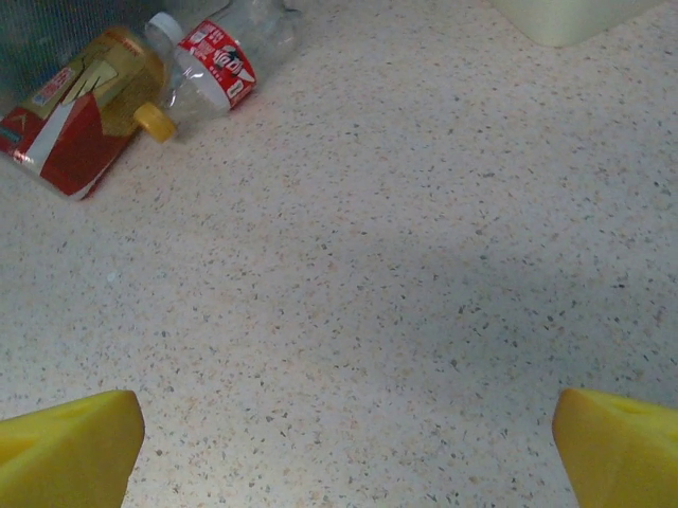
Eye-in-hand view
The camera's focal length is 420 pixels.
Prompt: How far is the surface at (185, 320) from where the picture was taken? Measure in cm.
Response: 28.1 cm

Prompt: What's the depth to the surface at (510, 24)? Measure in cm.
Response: 33.3 cm

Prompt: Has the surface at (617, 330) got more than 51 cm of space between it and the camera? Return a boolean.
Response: False

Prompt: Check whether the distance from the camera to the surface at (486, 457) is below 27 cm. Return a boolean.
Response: True

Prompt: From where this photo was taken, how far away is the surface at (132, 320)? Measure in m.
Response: 0.290 m

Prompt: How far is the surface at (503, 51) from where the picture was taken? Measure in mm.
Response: 322 mm

